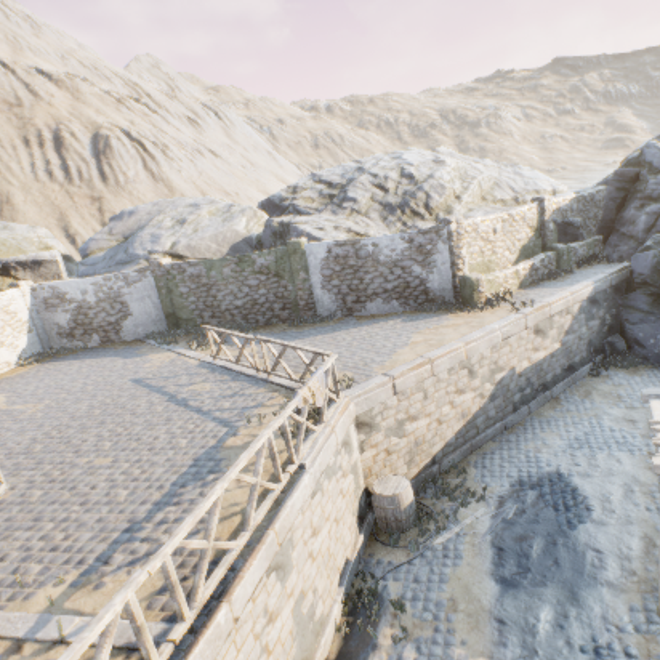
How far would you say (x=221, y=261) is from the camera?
850 inches

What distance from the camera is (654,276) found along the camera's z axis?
18946 mm

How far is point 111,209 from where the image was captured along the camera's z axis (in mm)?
45447

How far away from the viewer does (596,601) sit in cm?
886

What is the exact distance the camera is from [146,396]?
1524 cm

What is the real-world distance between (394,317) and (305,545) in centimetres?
1138

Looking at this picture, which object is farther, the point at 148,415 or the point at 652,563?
the point at 148,415

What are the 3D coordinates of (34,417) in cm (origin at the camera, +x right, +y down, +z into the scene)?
(-832, 254, 1524)

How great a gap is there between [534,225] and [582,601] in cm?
1644

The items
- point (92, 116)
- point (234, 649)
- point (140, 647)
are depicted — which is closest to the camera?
point (140, 647)

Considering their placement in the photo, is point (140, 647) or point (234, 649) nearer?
point (140, 647)

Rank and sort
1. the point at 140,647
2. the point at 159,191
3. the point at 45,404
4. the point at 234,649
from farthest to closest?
the point at 159,191 → the point at 45,404 → the point at 234,649 → the point at 140,647

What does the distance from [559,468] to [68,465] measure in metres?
12.0

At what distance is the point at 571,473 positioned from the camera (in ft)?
42.3

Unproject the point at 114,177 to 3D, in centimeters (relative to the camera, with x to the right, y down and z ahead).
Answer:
(-1873, -1329, 4821)

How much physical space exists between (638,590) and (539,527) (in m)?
2.48

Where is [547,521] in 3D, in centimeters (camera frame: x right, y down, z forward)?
(508, 448, 1128)

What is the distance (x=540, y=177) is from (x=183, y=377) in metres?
25.4

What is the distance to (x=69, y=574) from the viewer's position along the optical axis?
25.0 ft

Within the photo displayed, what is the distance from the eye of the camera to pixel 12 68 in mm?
58088

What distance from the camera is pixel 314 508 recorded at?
31.0 feet

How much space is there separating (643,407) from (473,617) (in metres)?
10.2

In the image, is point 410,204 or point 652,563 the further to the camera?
point 410,204
